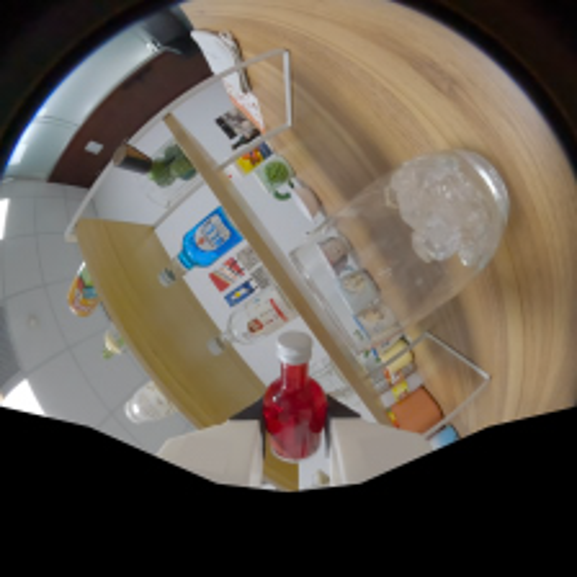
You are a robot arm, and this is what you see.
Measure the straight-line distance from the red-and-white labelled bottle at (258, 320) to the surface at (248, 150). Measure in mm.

My estimate is 306 mm.

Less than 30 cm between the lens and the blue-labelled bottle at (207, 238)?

Yes.

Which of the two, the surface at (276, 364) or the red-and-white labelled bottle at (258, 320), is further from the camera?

I think the surface at (276, 364).

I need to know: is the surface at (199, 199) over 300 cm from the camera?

No.

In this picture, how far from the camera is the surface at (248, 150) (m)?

I'd estimate 0.332 m.

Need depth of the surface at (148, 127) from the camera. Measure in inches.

It's 69.1 in away.

